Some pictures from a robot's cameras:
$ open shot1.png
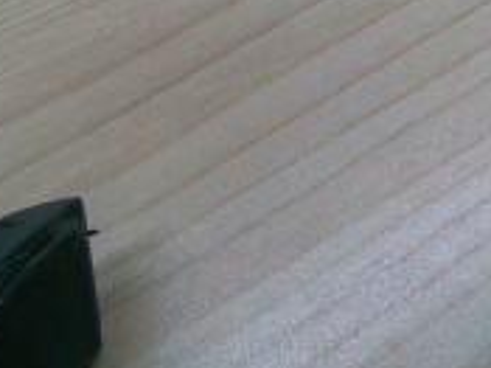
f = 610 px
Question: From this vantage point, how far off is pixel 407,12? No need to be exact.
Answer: 12 cm.

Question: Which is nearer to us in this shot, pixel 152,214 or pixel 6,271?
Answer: Pixel 6,271.

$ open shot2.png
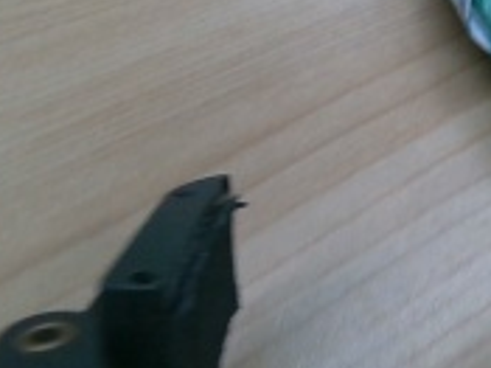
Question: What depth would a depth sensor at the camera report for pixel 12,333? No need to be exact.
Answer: 7 cm.

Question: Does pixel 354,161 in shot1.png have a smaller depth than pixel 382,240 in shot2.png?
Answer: Yes.

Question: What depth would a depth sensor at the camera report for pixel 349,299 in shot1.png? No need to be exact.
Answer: 10 cm.

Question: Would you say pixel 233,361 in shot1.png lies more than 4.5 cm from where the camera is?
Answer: Yes.

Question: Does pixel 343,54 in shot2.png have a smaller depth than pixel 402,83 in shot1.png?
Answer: No.

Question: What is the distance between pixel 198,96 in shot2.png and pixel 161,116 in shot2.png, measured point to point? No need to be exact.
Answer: 1 cm.

